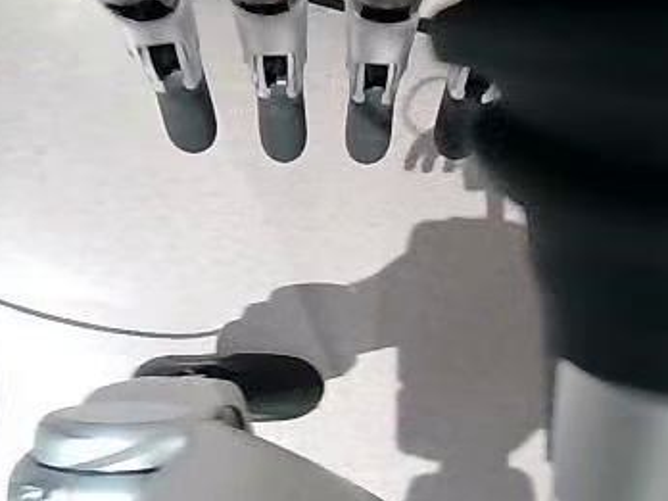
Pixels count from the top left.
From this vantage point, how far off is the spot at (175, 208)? 60.1cm from the camera.
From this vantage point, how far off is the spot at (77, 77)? 59.6cm from the camera.
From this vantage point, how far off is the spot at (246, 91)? 63.9cm from the camera.
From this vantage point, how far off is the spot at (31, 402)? 53.2cm from the camera.
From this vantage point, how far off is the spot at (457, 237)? 66.1cm from the camera.
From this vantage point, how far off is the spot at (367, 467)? 60.8cm from the camera.
